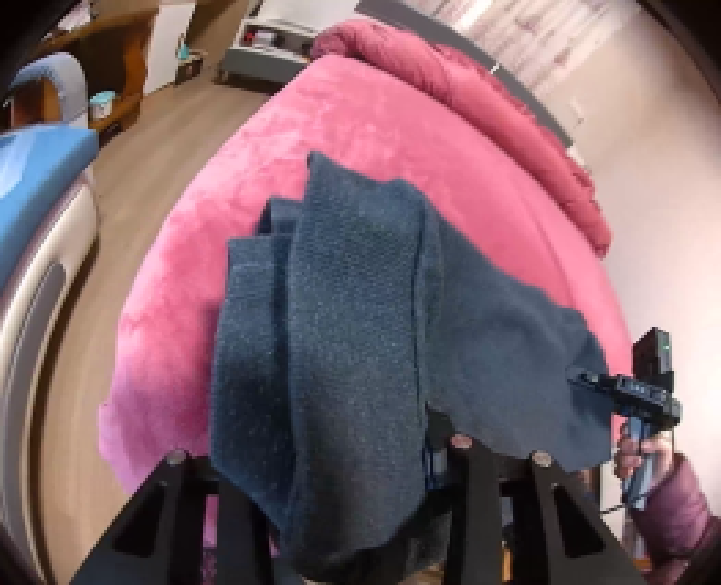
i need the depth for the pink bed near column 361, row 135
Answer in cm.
31.8

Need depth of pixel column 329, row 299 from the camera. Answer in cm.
8.5

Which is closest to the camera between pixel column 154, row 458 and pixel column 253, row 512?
pixel column 253, row 512

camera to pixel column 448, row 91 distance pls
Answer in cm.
67.5

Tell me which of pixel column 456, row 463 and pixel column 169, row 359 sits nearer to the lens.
pixel column 456, row 463

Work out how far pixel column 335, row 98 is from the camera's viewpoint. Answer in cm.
36.0

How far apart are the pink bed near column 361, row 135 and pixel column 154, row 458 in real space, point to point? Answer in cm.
39.8

